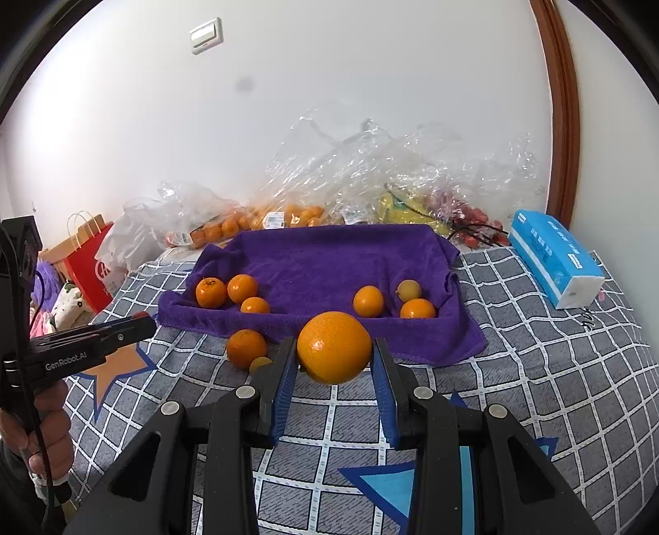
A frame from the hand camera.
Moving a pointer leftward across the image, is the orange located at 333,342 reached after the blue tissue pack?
Yes
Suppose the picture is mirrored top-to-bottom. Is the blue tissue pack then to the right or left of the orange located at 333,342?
Right
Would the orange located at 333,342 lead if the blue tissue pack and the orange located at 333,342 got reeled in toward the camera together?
Yes
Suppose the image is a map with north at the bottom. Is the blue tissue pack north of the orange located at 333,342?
No
